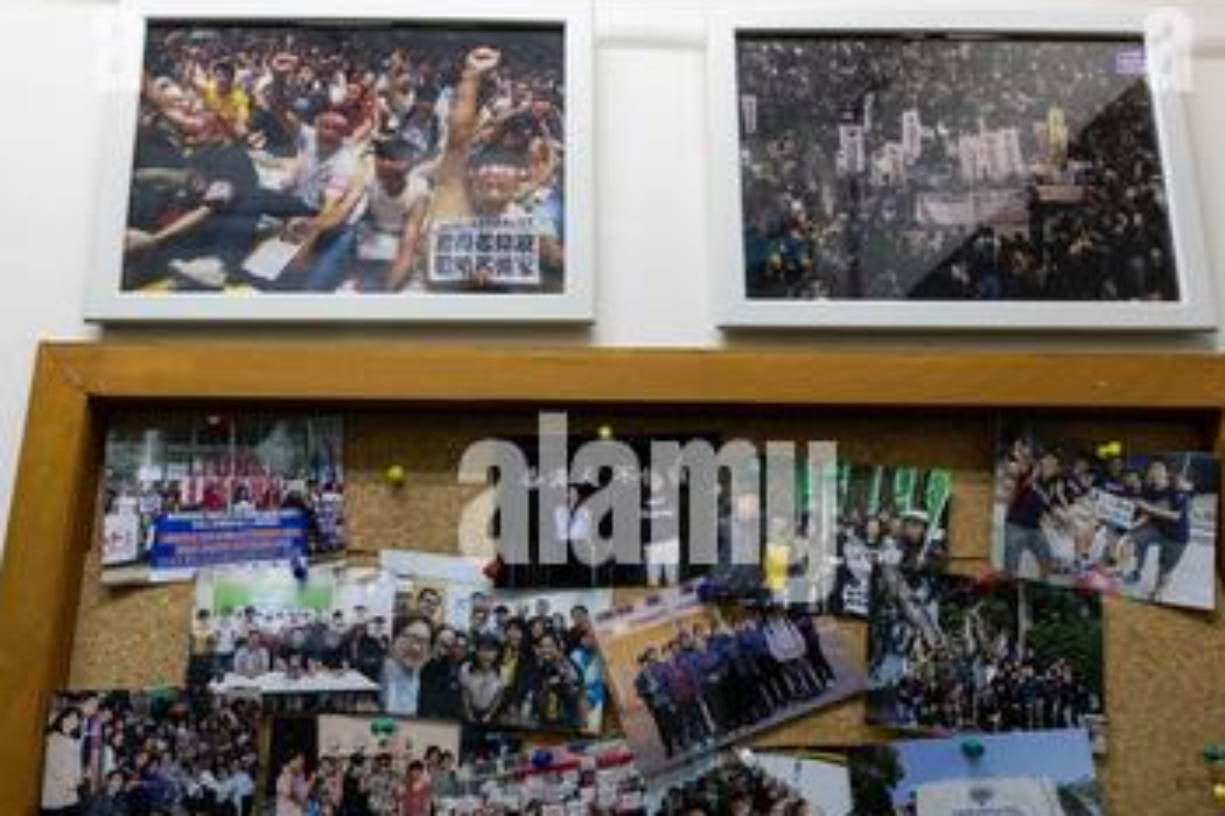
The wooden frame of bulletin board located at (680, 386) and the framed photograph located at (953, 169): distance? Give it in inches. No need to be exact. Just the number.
10
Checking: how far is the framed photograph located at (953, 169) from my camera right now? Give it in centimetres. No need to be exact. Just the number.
113
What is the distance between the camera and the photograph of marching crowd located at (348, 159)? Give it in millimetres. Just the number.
1110
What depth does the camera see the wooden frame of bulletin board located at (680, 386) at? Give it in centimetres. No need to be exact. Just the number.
107
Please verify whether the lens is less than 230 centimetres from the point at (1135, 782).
yes
